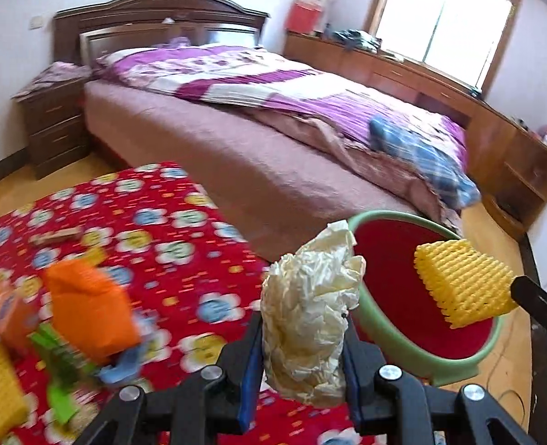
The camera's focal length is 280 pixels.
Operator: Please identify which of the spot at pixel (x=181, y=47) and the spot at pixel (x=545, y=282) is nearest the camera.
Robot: spot at pixel (x=545, y=282)
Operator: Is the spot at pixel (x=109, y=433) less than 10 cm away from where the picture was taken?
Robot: Yes.
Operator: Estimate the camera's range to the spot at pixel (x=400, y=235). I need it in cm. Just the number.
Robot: 39.1
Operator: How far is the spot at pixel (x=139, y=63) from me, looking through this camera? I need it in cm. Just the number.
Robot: 128.6
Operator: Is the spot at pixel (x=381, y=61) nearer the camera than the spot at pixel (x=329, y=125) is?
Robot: No.
